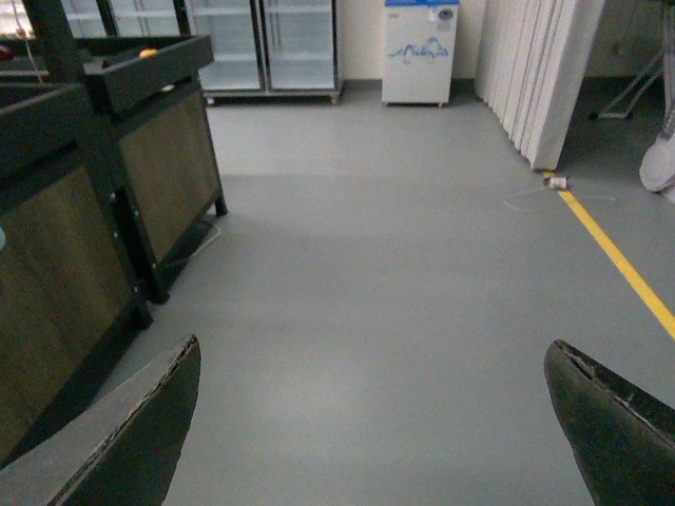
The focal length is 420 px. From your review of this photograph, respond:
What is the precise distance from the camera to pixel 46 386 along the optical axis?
91.5 cm

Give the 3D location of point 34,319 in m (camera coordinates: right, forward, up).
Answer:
(-0.642, 0.880, -0.131)

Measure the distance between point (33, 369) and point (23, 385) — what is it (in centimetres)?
3.5

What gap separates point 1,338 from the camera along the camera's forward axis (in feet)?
2.651

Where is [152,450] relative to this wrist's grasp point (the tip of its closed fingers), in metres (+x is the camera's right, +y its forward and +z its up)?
(-0.043, -0.022, -0.014)

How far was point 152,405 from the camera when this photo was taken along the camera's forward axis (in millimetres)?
77

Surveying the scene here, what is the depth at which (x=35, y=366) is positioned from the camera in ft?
2.905

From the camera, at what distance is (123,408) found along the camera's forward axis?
0.238 feet

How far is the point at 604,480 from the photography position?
8.1 cm

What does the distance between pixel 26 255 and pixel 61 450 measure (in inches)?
39.42

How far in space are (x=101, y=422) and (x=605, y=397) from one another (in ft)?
0.298

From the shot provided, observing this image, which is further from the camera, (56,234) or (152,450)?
(56,234)

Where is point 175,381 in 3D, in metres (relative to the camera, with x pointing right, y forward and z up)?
(-0.033, 0.084, -0.025)

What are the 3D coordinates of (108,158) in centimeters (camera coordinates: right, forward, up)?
(-61.0, 110.8, 26.5)

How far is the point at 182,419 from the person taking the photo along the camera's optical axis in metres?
0.089

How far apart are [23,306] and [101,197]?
0.348m

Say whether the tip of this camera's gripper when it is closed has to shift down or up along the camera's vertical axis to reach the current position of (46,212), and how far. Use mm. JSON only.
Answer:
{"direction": "up", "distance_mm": 123}

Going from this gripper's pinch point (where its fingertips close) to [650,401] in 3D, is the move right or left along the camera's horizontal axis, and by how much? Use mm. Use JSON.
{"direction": "right", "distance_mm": 49}

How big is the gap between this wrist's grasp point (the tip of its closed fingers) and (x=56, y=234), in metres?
1.057

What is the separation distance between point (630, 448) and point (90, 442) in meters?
0.092

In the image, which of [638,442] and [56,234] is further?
[56,234]

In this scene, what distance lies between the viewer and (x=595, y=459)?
83 millimetres

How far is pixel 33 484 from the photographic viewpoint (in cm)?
5.8

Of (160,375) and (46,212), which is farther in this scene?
(46,212)
